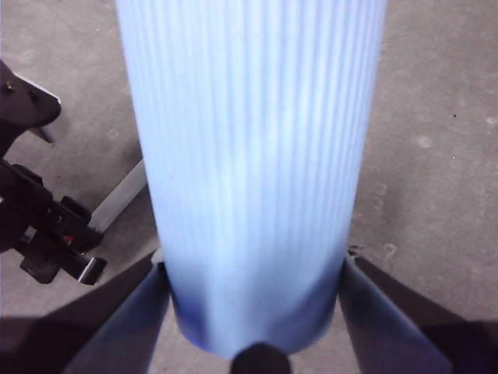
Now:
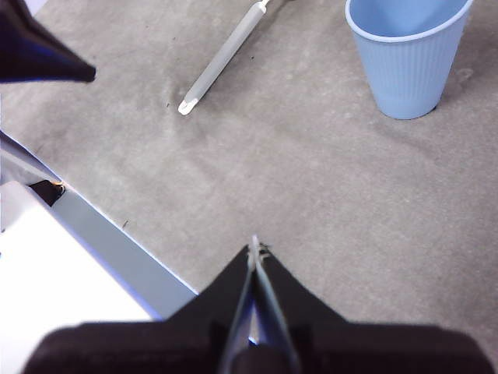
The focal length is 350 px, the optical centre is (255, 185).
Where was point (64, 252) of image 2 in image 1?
out of view
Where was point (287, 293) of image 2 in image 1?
on the gripper
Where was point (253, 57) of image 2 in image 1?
hidden
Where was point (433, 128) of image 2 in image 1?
hidden
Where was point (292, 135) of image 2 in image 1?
hidden
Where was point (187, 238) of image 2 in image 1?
out of view
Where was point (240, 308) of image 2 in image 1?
on the gripper
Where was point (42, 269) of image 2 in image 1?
out of view
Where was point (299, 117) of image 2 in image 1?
hidden
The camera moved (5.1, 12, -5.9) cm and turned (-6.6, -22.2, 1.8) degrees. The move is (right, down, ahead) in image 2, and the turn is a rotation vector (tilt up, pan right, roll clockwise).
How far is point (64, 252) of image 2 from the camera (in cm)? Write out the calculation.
Match in image 1: out of view, so can't triangulate
Depth by eye ~ 39.5 cm
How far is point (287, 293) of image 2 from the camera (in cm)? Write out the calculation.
Match in image 1: it moves with the camera, so can't triangulate
Depth by eye ~ 9.2 cm
